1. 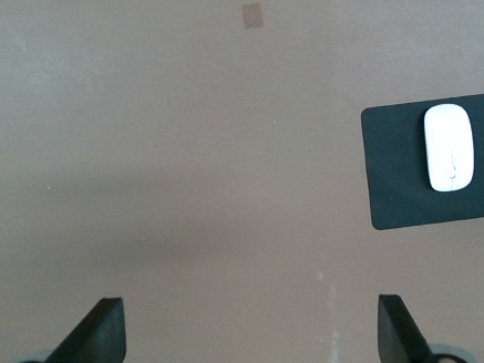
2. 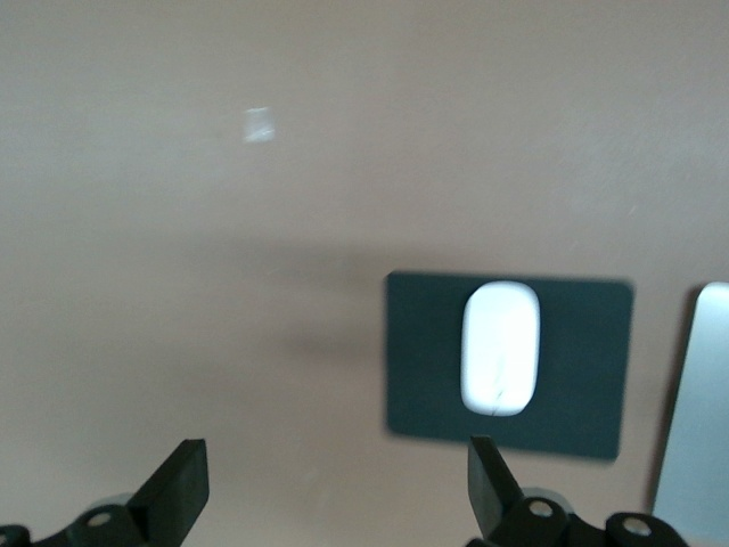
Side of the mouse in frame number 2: right.
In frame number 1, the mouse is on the right.
